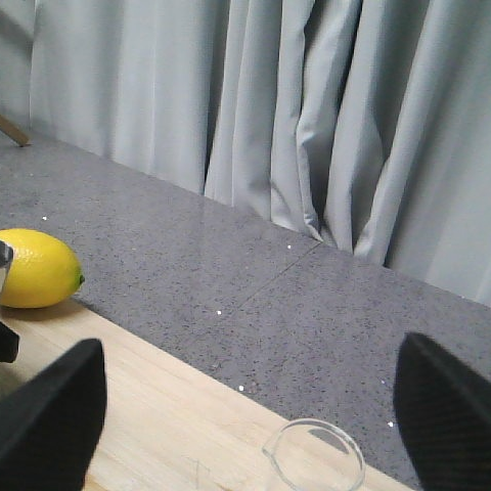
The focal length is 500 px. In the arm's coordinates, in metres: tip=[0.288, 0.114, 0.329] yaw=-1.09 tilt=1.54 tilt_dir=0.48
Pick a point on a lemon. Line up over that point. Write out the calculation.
Lemon: at (31, 268)
Where the gripper would land: below the image
Offset right in the image ≈ -0.158 m
Offset up in the image ≈ 0.252 m
Image right, in the arm's axes = (cos(yaw), sin(yaw)) = (cos(-1.09), sin(-1.09)) = (0.462, -0.887)
Image up, in the arm's axes = (-sin(yaw), cos(yaw)) = (0.887, 0.462)
Move = offset right × image right + offset up × image up = -0.158 × (0.462, -0.887) + 0.252 × (0.887, 0.462) = (0.151, 0.257) m
New position = tip + move = (0.288, 0.114) + (0.151, 0.257) = (0.439, 0.371) m
Distance to move = √(0.151² + 0.257²) = 0.298 m
Lined up already (within 0.02 m)? 0.298 ≥ 0.02, so no
